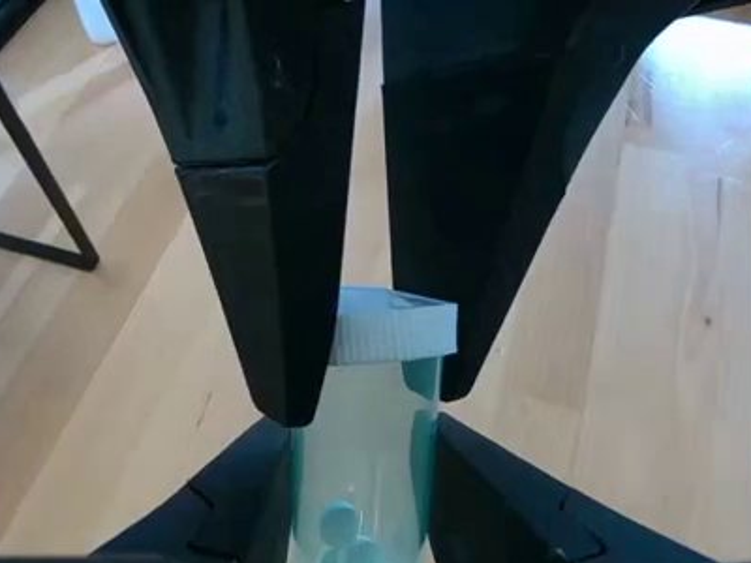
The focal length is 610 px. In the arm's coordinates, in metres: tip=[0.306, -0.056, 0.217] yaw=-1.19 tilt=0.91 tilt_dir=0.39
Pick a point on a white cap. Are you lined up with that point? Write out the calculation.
White cap: pixel (397, 327)
Going straight down, the gripper lands at: (356, 449)
Error right in the picture ≈ 0.003 m
Error up in the picture ≈ 0.005 m
Picture right, in the arm's axes = (cos(yaw), sin(yaw)) = (cos(-1.19), sin(-1.19)) = (0.372, -0.928)
Picture up, in the arm's axes = (-sin(yaw), cos(yaw)) = (0.928, 0.372)
Move = error right × picture right + error up × picture up = 0.003 × (0.372, -0.928) + 0.005 × (0.928, 0.372) = (0.006, -0.001) m
Target = tip + move = (0.306, -0.056) + (0.006, -0.001) = (0.312, -0.057) m
Length of the move = √(0.006² + (-0.001)²) = 0.006 m
Lined up (within 0.02 m)? 0.006 < 0.02, so yes
